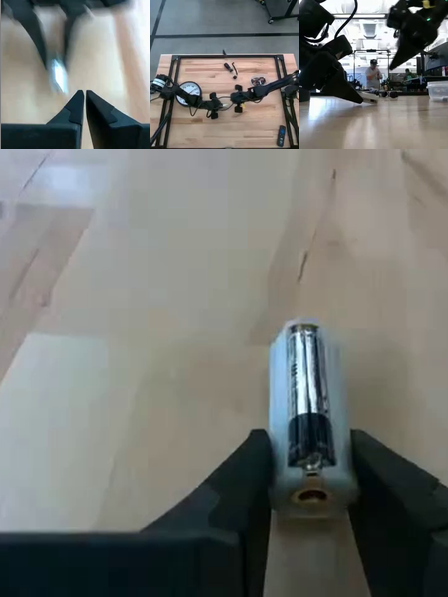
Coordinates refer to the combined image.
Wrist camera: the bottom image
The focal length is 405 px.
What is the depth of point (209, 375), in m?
0.131
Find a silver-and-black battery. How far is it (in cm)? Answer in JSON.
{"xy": [306, 403], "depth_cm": 9.9}
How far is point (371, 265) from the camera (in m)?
0.159
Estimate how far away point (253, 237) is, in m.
0.167
